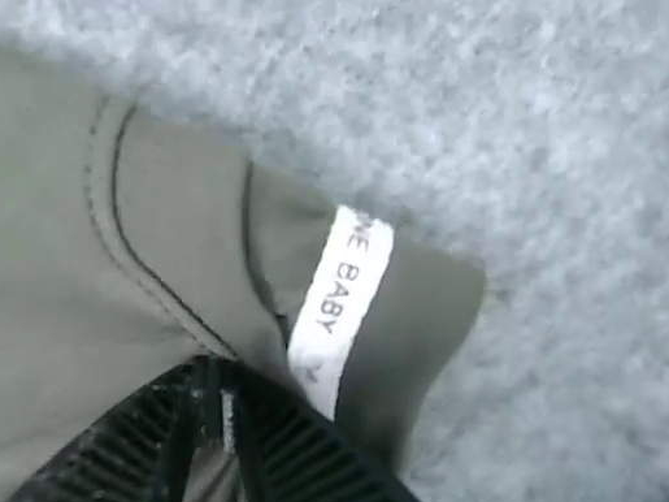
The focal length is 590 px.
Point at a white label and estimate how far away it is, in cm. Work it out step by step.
Pixel: (338, 308)
Edge pixels: (305, 301), (361, 321)
Apparent size = sqrt((361 - 305)^2 + (321 - 301)^2) = 59 px
Real size ≈ 1.2 cm
Distance from the camera = focal length * real size / apparent size = 590 * 1.2 / 59 = 12.0 cm
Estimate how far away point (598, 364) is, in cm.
12.1
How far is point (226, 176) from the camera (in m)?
0.10
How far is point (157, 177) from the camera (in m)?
0.11
